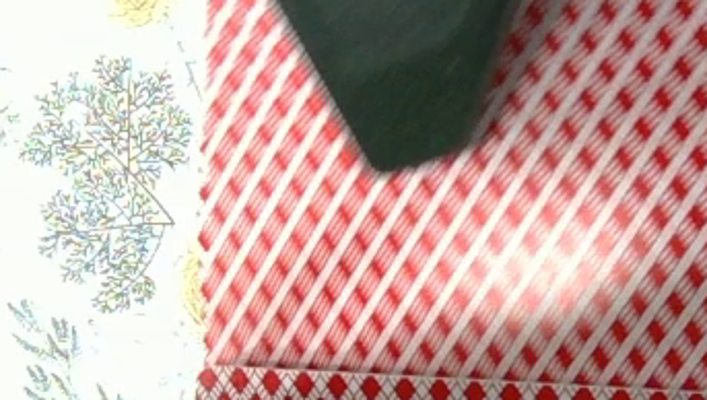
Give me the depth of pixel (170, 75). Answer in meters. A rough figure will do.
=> 0.31 m
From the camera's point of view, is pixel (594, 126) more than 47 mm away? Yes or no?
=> yes
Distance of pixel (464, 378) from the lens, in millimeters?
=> 99 mm
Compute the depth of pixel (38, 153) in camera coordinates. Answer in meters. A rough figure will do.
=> 0.32 m
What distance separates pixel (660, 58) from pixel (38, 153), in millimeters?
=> 264 mm
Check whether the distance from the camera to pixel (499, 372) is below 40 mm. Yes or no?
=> no
